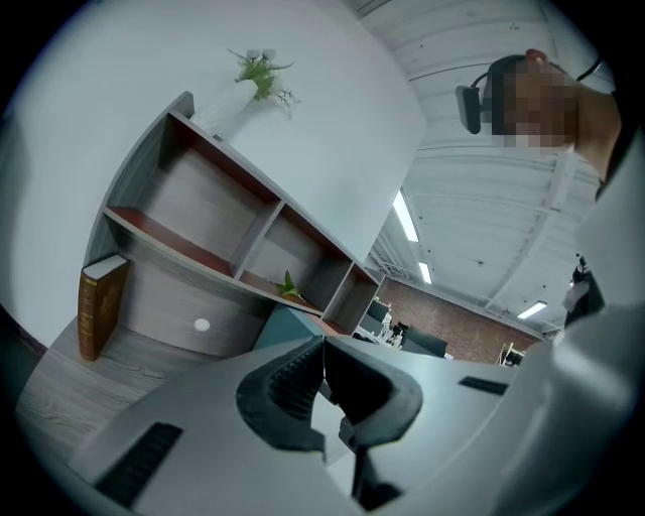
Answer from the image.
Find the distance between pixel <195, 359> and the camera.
34.8 cm

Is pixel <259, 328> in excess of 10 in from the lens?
yes

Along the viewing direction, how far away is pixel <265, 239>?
44.5 cm

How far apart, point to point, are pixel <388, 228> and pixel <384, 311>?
179.8 cm

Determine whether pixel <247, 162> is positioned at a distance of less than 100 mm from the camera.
no

